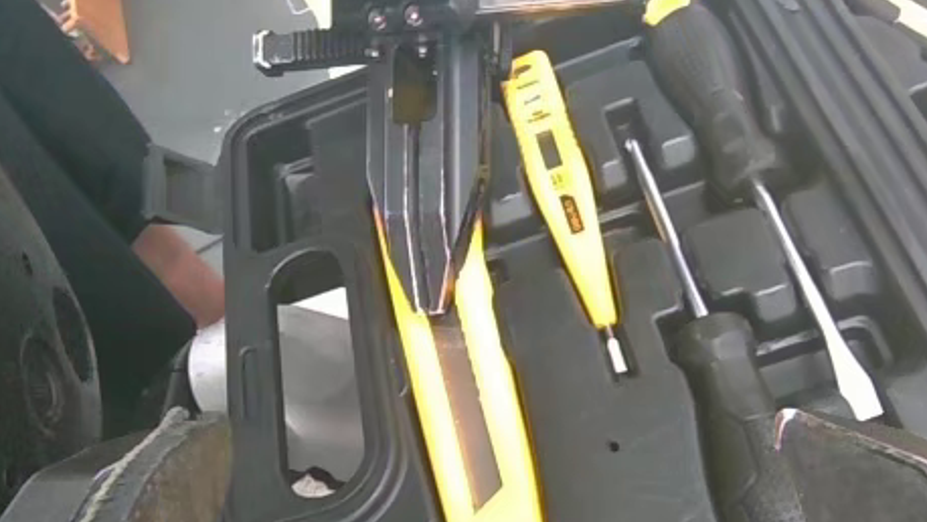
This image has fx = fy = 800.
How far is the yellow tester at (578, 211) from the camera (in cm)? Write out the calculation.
Real size ≈ 1.4 cm
Edge pixels: (548, 222), (596, 206)
Size in the image = √((596 - 548)² + (222 - 206)²) = 51 px
Distance = focal length · real size / size in the image = 800 · 1.4 / 51 = 22.0 cm
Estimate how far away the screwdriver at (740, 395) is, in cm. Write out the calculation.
Real size ≈ 1.6 cm
Edge pixels: (699, 408), (765, 388)
Size in the image = √((765 - 699)² + (408 - 388)²) = 69 px
Distance = focal length · real size / size in the image = 800 · 1.6 / 69 = 18.6 cm
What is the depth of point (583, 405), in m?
0.203
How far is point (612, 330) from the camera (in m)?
0.211
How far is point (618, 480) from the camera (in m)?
0.192
